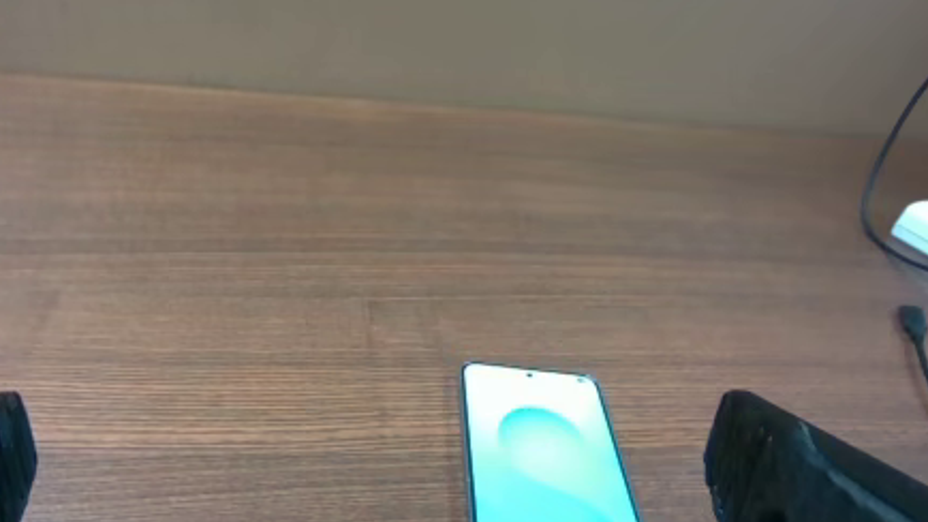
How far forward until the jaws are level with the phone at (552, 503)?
Roughly 12.8cm.
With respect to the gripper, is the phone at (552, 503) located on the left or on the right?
Right.
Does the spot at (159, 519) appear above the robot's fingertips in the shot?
No.
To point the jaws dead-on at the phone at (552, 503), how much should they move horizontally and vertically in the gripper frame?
7.4cm to the right, 17.3cm down.
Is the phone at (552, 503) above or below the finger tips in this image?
Below.
